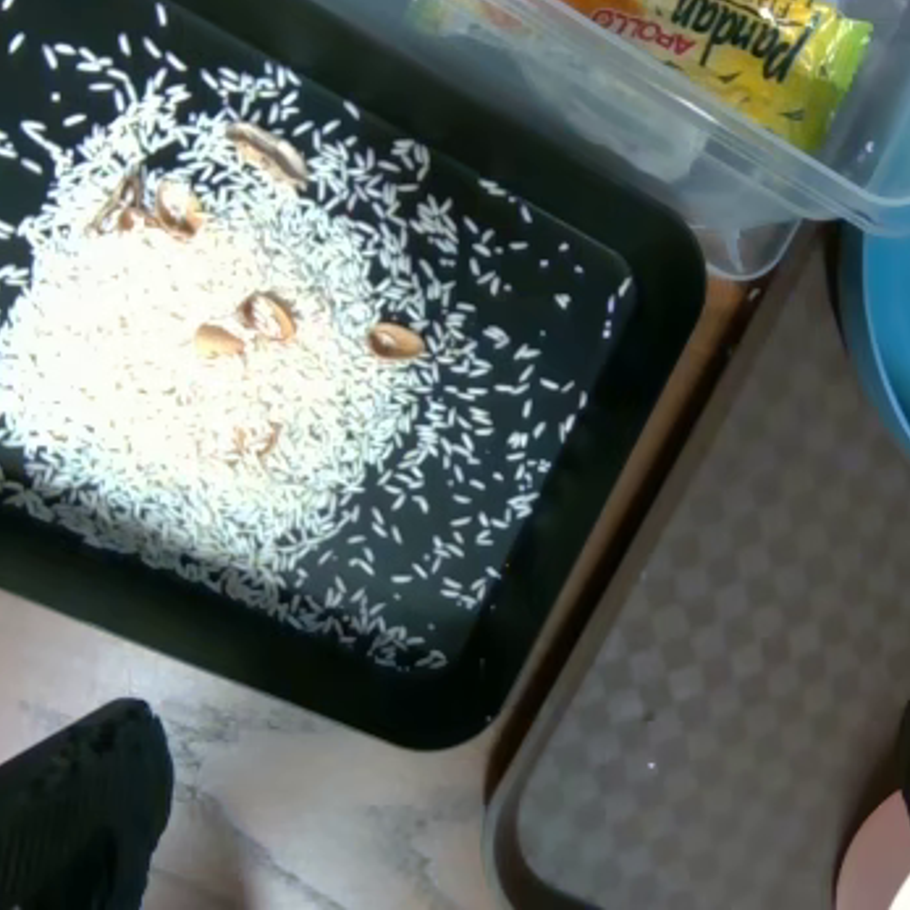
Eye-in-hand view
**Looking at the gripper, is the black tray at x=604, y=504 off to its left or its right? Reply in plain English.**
Horizontally, the black tray at x=604, y=504 is offset from the gripper to the right.

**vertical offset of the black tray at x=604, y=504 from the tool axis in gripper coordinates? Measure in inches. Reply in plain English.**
The TCP, moving up or down in the tool frame to center on the black tray at x=604, y=504, needs to go 3.0 inches down.

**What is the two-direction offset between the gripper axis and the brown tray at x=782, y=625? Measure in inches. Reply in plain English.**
The sideways and vertical offset from the gripper's axis to the brown tray at x=782, y=625 is 3.9 inches to the right and 5.4 inches down.

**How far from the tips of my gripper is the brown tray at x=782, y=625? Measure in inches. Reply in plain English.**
The distance from the fingertips to the brown tray at x=782, y=625 is 10.2 inches.

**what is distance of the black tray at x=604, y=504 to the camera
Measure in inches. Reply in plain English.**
Relative to the camera, the black tray at x=604, y=504 sits at a depth of 11.5 inches.

